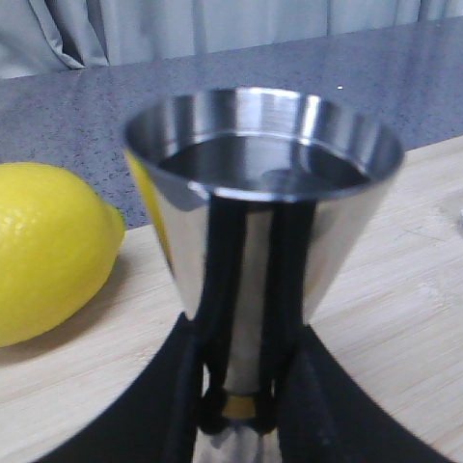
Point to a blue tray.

blue tray not found

to reach the jigger at x=262, y=213 the gripper should move how much each direction in its frame

2 mm to the right, 51 mm up, 42 mm back

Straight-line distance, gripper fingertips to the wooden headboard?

not found

To aim at the yellow lemon at x=16, y=251, where should the TCP go, across and up or down?

73 mm to the left, 5 mm up

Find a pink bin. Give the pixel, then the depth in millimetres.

pink bin not found

